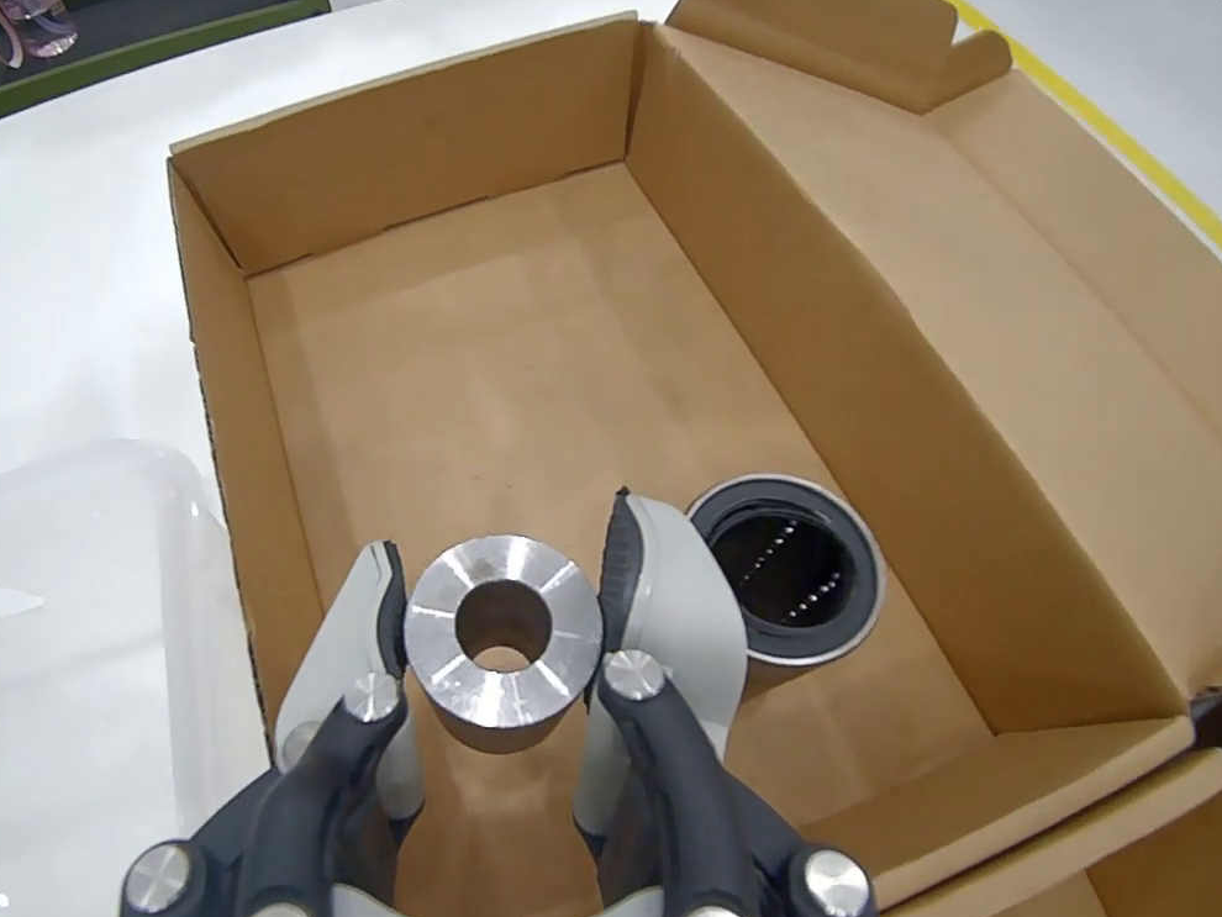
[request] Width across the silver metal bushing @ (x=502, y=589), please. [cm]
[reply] Looks like 3.7 cm.
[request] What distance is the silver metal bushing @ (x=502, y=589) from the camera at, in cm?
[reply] That's 11.6 cm.
